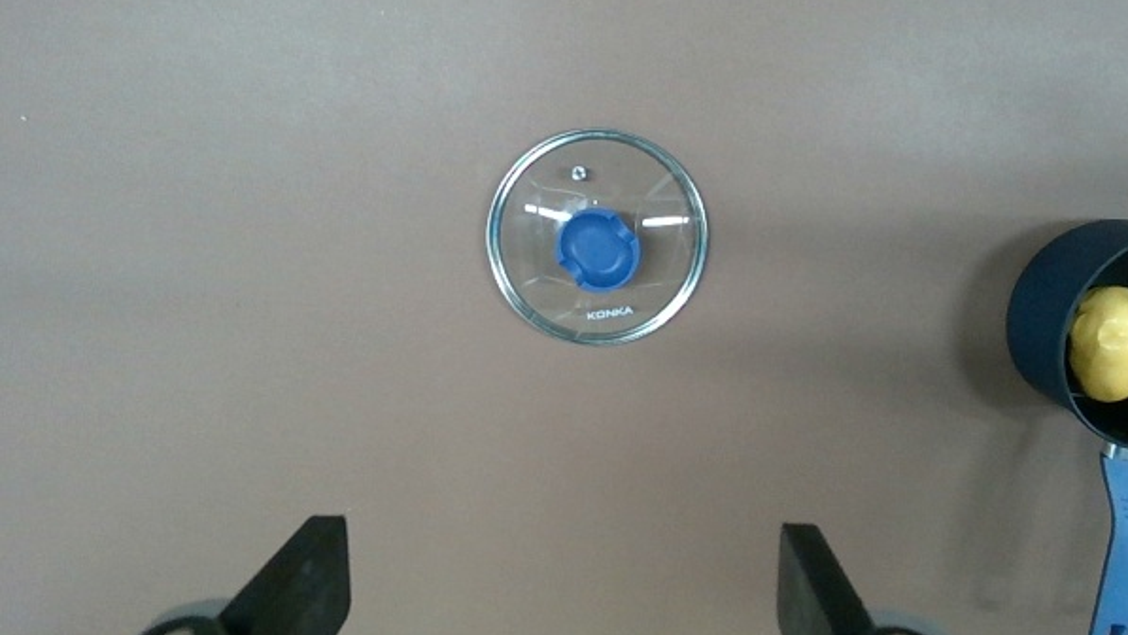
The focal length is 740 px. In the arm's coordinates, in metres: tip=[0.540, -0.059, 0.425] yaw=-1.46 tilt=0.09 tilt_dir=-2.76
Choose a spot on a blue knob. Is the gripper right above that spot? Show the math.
Blue knob: at (598, 250)
Spot straight below the gripper: (583, 286)
Gap right in the image ≈ 0.011 m
Gap up in the image ≈ 0.026 m
Image right, in the arm's axes = (cos(yaw), sin(yaw)) = (cos(-1.46), sin(-1.46)) = (0.111, -0.994)
Image up, in the arm's axes = (-sin(yaw), cos(yaw)) = (0.994, 0.111)
Move = gap right × image right + gap up × image up = 0.011 × (0.111, -0.994) + 0.026 × (0.994, 0.111) = (0.027, -0.008) m
New position = tip + move = (0.540, -0.059) + (0.027, -0.008) = (0.567, -0.067) m
Length of the move = √(0.027² + (-0.008)²) = 0.028 m
Lined up (within 0.02 m)? 0.028 ≥ 0.02, so no
